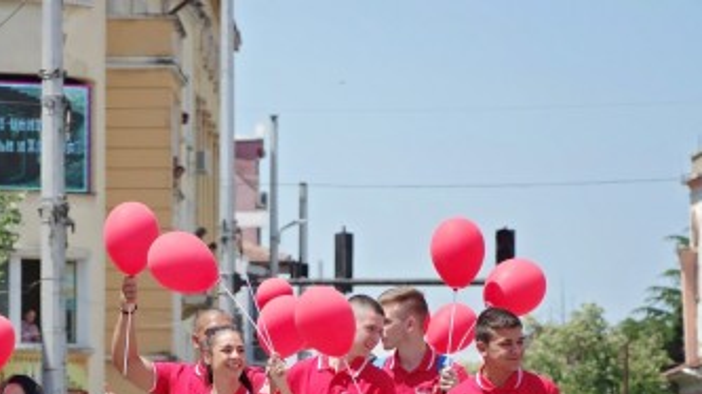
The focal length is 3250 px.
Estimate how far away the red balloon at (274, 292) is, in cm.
1707.8
